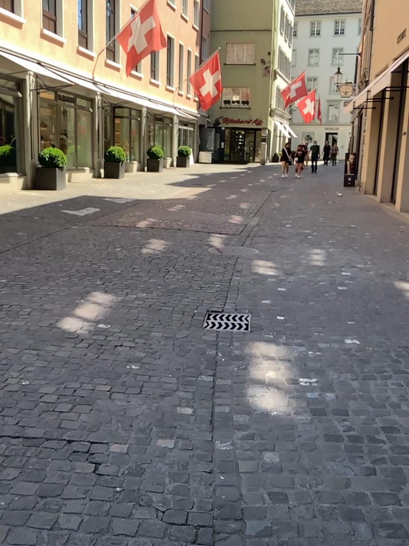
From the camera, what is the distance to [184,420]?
311 centimetres

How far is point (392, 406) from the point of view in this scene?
331cm

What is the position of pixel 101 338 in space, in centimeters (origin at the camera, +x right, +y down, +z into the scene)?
(-74, 47, 436)

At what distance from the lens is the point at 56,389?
3.42m

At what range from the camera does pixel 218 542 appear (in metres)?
2.15

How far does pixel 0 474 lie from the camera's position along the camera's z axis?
2.51 m

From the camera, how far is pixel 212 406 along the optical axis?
3300 millimetres

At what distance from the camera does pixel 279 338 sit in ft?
14.9

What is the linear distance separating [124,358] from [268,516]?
1902 mm

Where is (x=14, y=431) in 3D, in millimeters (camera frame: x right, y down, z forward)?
(-904, 755, 2877)

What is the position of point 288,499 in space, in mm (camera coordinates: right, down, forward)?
(335, 904, 2417)

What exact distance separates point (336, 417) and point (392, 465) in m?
0.53

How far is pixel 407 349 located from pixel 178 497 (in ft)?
7.96

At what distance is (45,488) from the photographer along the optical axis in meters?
2.42

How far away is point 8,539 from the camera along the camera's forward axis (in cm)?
210
